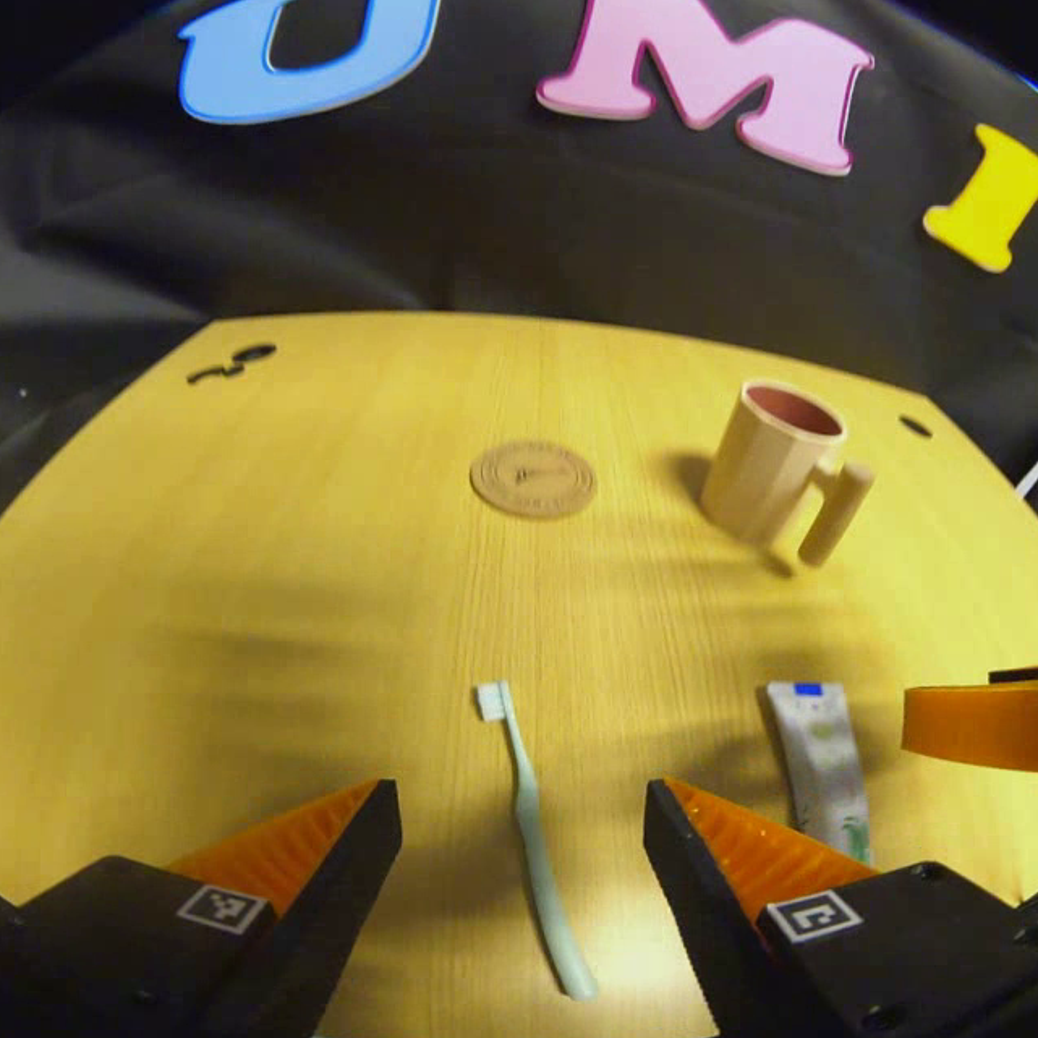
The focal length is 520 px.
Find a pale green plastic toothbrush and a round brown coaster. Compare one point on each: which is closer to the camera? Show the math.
Pale green plastic toothbrush: pixel (533, 842), depth ≈ 19.5 cm
Round brown coaster: pixel (533, 481), depth ≈ 37.6 cm
Depths: 19.5 < 37.6
Closer to the camera: pale green plastic toothbrush
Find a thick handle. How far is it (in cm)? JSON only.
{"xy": [838, 512], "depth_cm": 26.2}
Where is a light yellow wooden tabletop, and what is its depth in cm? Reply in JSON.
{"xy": [225, 616], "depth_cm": 26.6}
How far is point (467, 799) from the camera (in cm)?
21.1
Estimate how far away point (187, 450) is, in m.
0.378
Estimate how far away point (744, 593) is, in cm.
31.6
